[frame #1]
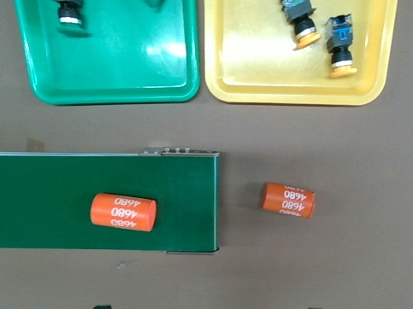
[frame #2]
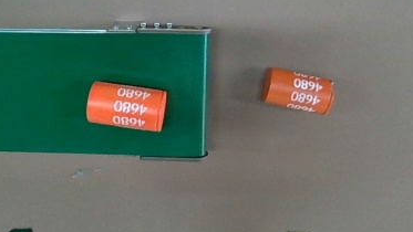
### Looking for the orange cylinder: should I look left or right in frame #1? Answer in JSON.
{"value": "left"}

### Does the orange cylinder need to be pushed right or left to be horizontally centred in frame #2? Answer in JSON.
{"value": "right"}

